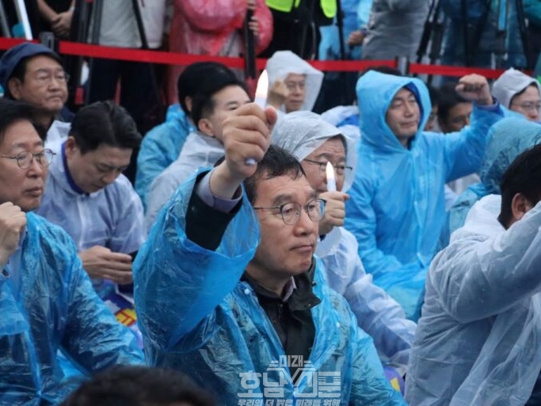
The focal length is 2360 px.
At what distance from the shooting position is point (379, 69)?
44.1ft

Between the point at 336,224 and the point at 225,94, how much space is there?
3497 mm

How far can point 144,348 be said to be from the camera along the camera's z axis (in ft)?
18.8

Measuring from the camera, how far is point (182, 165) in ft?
35.2

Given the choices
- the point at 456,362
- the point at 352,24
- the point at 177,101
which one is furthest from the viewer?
the point at 352,24

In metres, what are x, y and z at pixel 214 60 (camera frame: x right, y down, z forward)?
(-0.33, -0.84, 13.90)

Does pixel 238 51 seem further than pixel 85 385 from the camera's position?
Yes

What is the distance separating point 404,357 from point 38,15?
17.8ft

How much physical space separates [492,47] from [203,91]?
612cm

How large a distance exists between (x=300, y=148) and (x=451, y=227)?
129 cm

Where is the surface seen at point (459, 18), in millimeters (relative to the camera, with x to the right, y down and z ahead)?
(1356, -1325, 16978)

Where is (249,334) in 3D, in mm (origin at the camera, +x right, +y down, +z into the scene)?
(-50, 309, 5567)

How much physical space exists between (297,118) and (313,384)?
3.53m

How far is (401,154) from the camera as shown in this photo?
12.3m

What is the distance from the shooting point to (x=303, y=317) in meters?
5.91

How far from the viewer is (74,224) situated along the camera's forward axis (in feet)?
32.5

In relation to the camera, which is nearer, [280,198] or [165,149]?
[280,198]

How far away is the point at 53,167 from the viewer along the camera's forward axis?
32.6 feet

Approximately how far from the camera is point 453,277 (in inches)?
256

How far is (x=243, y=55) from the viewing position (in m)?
14.5

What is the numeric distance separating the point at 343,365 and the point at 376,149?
6421mm

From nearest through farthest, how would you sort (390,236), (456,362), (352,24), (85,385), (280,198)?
1. (85,385)
2. (280,198)
3. (456,362)
4. (390,236)
5. (352,24)
